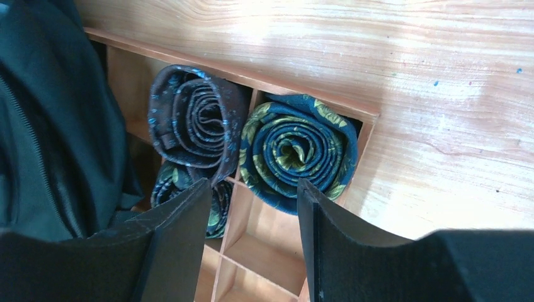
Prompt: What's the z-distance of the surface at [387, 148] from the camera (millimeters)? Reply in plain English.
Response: The surface at [387, 148] sits 222 millimeters from the camera.

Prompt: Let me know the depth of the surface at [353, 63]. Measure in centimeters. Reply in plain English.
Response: The estimated depth of the surface at [353, 63] from the camera is 21.7 centimeters.

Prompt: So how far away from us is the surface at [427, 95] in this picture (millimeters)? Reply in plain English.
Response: The camera sees the surface at [427, 95] at a depth of 201 millimeters.

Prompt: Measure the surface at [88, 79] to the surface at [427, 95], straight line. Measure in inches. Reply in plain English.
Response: The surface at [88, 79] and the surface at [427, 95] are 10.7 inches apart.

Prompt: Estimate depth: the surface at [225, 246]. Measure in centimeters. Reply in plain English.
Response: In this image, the depth of the surface at [225, 246] is roughly 26.0 centimeters.

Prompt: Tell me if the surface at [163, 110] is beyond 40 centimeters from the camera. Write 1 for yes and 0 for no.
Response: 0

